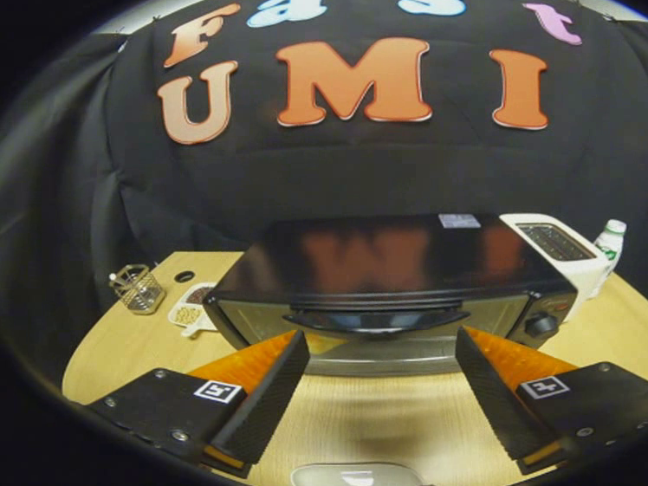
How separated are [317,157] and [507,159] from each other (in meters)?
0.496

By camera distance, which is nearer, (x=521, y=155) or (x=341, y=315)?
(x=341, y=315)

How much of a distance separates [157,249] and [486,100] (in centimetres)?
125.0

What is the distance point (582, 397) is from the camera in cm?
4.7

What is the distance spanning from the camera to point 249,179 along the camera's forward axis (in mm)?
774

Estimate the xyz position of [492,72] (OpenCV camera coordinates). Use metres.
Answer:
(0.383, -0.486, 0.480)

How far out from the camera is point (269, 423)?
0.089m

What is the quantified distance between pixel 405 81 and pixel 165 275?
889mm

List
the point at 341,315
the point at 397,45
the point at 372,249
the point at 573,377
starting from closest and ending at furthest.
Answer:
1. the point at 573,377
2. the point at 341,315
3. the point at 372,249
4. the point at 397,45

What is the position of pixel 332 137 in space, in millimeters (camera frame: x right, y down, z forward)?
(11, -301, 665)

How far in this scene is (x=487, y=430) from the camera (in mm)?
217

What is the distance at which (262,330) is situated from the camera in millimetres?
284

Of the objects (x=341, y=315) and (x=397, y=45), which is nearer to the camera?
(x=341, y=315)

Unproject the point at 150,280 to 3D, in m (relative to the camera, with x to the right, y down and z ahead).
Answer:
(-0.440, 0.105, 0.608)

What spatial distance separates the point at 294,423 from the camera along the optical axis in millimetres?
288

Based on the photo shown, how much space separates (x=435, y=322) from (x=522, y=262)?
0.465 feet

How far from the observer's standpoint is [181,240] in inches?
37.75

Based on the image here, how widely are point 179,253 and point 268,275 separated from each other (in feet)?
2.519

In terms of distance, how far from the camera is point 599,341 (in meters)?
0.272

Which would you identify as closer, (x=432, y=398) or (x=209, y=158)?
(x=432, y=398)

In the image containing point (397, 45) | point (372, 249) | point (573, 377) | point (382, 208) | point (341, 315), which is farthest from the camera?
point (382, 208)

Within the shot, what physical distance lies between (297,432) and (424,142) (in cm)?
70.9

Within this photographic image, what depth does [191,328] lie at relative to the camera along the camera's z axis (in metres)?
0.500
